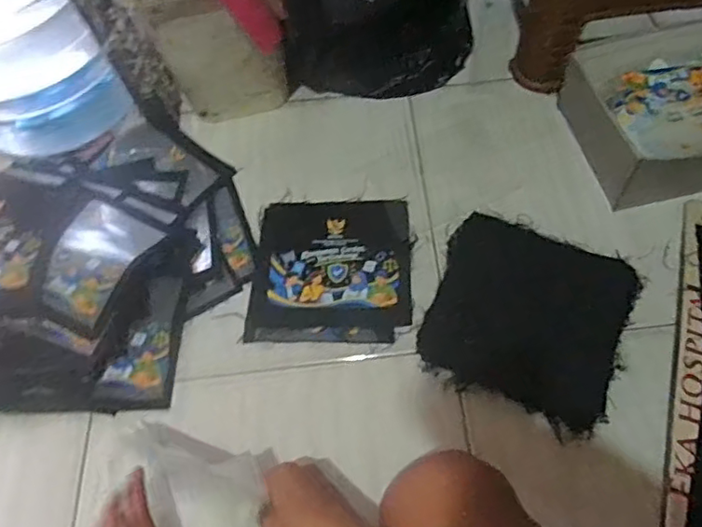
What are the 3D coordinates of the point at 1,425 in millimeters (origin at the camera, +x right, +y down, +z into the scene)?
(-363, 166, 657)

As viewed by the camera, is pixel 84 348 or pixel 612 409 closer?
pixel 612 409

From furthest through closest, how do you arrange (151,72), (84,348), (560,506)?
(151,72)
(84,348)
(560,506)

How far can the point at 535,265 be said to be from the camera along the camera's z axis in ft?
2.07

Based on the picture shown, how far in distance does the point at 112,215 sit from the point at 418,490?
475 mm

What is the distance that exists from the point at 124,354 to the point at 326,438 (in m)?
0.24

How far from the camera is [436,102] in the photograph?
80.4 centimetres

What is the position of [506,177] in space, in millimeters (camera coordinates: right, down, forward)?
(197, -109, 728)

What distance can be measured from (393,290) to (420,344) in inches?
2.88

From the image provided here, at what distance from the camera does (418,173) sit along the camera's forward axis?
2.466 feet

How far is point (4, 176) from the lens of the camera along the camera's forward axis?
753 mm

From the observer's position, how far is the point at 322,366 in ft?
2.13

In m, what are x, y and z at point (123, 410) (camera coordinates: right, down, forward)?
(-0.236, 0.151, 0.650)

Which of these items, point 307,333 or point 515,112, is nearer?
point 307,333

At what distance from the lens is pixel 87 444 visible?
64.0cm

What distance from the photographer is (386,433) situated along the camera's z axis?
0.62 metres

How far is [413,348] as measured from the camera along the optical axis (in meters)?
0.64

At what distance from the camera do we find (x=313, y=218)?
735 millimetres

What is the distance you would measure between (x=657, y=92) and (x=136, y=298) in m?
0.67

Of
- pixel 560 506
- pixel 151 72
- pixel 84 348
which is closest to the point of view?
pixel 560 506

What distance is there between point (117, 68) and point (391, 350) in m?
0.47

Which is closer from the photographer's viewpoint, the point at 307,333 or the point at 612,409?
the point at 612,409

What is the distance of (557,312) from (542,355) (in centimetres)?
4.8
